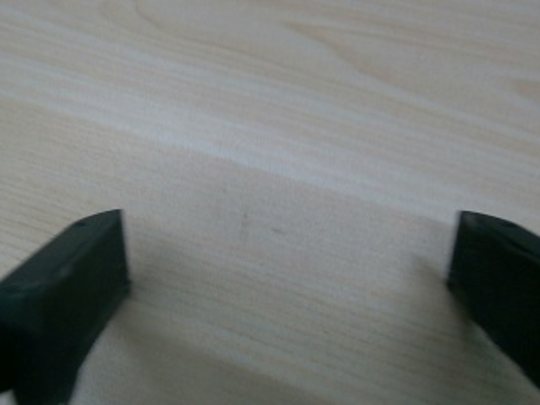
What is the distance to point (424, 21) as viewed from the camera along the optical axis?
0.154 m

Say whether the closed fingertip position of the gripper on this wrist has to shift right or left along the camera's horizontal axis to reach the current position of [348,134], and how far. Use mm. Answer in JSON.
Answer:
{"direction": "right", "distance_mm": 22}

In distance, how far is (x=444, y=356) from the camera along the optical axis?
0.096 m

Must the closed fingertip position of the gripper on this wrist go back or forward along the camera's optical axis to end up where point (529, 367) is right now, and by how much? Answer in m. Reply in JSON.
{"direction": "back", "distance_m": 0.043}

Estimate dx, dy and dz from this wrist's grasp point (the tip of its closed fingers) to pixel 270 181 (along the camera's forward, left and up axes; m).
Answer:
(0.004, 0.004, 0.013)

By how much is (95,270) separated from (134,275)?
3.2 cm

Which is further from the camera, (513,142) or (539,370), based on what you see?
(513,142)

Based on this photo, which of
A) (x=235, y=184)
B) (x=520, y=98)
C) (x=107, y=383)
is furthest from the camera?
(x=520, y=98)

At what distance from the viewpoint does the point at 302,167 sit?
0.120m

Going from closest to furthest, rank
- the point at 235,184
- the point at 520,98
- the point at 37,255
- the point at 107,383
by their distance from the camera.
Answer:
the point at 37,255
the point at 107,383
the point at 235,184
the point at 520,98

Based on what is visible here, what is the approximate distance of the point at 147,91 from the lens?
0.132 meters

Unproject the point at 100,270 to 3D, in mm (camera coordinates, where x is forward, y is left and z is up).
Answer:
(72, 34, -14)

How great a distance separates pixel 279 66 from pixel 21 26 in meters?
0.109

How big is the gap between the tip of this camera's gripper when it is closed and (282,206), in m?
0.005

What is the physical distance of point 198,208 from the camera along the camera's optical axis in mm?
112

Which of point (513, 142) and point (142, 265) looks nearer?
point (142, 265)

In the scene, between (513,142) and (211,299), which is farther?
(513,142)

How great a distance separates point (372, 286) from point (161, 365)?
0.197ft

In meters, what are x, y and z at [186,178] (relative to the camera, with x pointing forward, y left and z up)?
(0.116, 0.027, 0.008)

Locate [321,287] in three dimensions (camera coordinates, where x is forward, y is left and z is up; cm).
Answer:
(10.3, -1.4, -2.4)

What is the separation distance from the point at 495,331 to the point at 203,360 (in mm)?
67

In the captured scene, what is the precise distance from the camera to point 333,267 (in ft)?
0.346

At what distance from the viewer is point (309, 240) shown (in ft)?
0.357

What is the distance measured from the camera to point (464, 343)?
0.321 feet

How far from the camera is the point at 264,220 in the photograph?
111 millimetres

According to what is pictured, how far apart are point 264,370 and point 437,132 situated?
9.6 cm

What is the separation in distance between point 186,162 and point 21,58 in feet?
0.277
